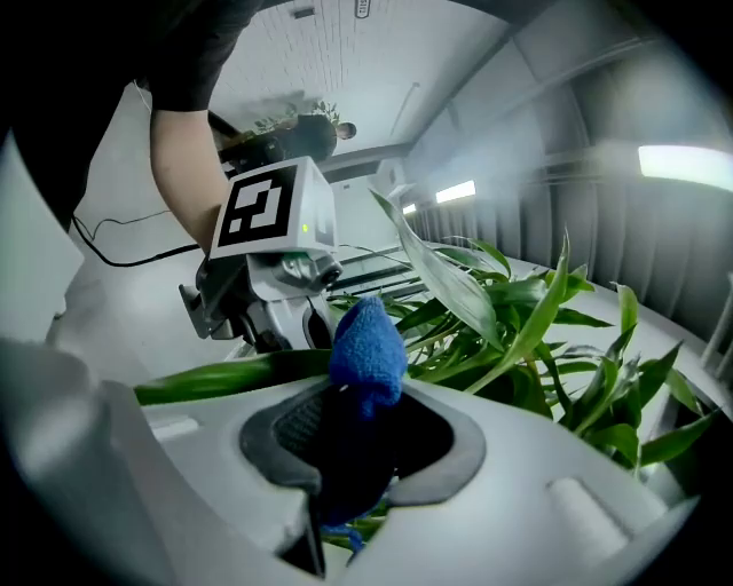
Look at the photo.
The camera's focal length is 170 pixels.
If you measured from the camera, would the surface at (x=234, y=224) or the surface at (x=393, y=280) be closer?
the surface at (x=234, y=224)
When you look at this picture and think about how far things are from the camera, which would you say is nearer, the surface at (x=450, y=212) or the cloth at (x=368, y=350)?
the cloth at (x=368, y=350)
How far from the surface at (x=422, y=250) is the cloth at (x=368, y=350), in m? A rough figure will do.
0.1 meters
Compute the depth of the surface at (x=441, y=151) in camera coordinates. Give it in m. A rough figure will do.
2.5 meters
